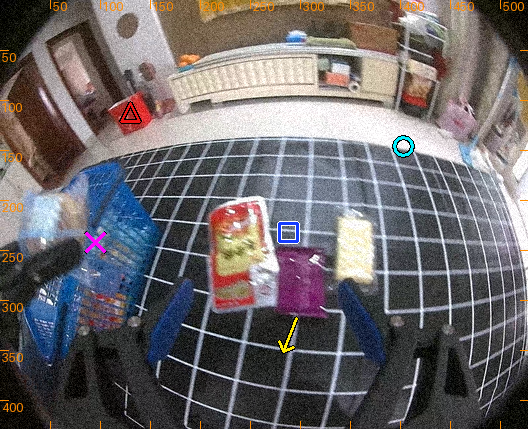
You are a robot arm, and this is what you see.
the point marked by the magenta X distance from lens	6.2 inches
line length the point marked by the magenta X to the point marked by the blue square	9.1 inches
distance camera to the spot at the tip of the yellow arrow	7.2 inches
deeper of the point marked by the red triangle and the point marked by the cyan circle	The point marked by the red triangle
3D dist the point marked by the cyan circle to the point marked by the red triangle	86.3 inches
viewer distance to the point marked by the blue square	10.0 inches
